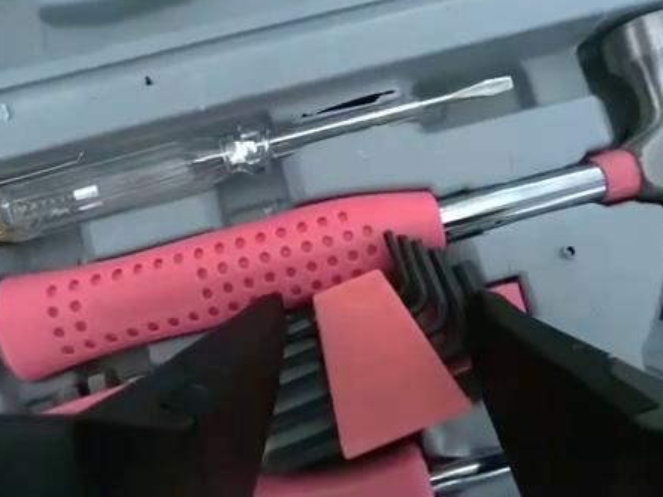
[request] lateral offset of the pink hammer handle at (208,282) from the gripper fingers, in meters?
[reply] Left 0.036 meters.
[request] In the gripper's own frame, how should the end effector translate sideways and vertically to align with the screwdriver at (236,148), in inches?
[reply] Left 1.2 inches and up 1.4 inches.
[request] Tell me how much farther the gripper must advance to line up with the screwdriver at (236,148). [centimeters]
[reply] Roughly 1.3 centimeters.
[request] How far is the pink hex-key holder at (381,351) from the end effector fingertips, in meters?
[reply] Roughly 0.013 meters.
